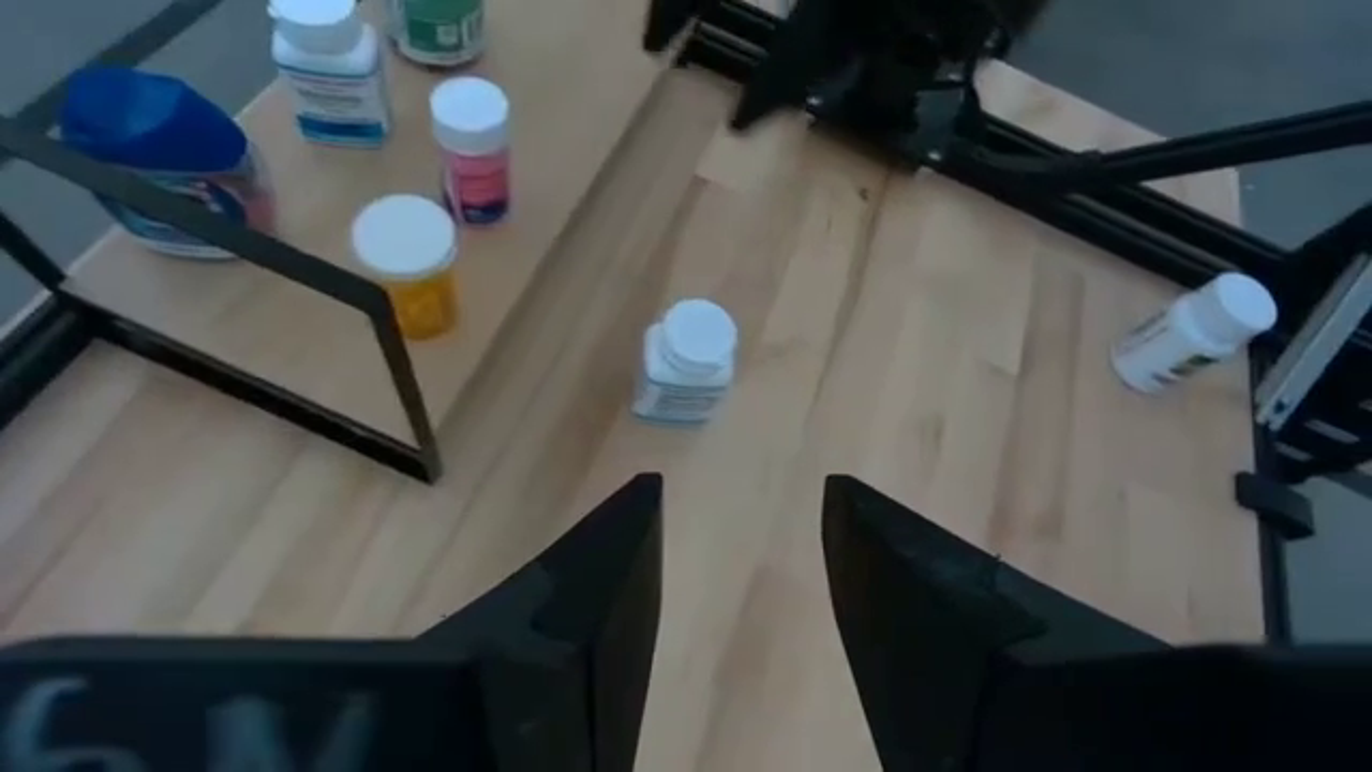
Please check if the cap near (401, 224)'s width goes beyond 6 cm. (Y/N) N
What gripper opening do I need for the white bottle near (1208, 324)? 5.0 cm
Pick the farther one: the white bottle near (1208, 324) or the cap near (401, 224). the white bottle
